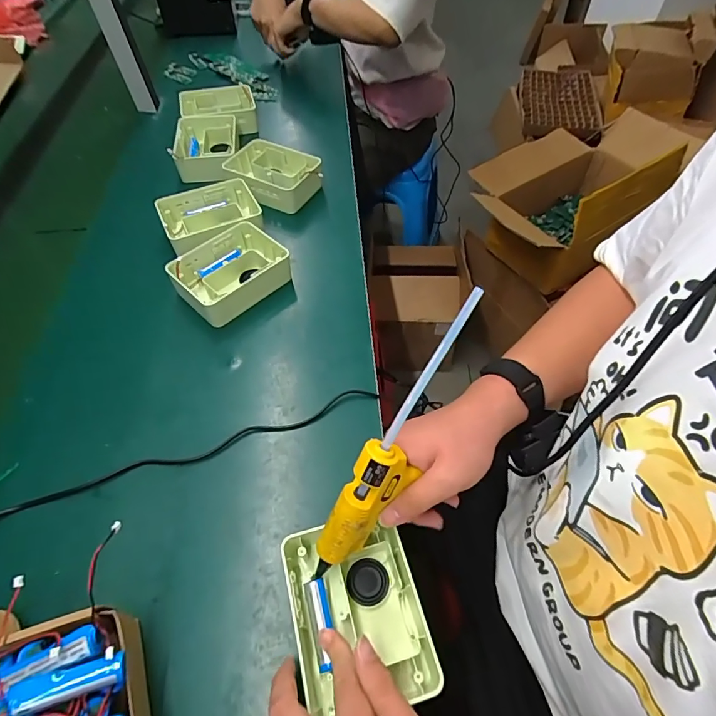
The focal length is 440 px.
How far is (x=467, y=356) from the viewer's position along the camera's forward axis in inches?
55.97

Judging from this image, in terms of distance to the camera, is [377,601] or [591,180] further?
[591,180]

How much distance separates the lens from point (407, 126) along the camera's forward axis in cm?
115.3

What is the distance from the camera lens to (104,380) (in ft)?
1.814

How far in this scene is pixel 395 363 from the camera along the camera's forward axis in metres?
1.349

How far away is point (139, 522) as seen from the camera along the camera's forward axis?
17.54 inches

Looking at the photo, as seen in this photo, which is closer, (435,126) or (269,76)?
(269,76)

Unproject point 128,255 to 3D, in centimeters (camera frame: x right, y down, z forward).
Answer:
(-35.2, -15.8, 66.4)

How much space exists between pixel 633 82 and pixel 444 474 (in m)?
1.684

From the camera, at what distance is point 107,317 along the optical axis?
0.604 meters

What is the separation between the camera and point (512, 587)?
0.421m

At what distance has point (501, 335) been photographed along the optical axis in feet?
4.577

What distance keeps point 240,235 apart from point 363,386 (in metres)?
0.299

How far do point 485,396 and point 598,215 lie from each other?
2.317ft

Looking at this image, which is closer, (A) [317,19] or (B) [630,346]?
(B) [630,346]

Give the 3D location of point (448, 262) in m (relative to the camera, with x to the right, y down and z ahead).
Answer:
(0.267, -0.284, 1.263)

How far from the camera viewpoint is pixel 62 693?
306 millimetres

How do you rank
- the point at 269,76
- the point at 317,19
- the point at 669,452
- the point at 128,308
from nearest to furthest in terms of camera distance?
the point at 669,452 → the point at 128,308 → the point at 317,19 → the point at 269,76

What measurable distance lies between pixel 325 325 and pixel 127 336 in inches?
10.52

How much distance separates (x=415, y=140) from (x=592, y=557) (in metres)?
1.159

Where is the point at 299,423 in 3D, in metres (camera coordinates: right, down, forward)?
(-0.068, 0.074, 0.513)

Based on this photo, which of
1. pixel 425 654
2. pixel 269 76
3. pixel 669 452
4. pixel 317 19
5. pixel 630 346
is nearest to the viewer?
pixel 669 452

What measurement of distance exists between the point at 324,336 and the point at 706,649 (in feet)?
1.540
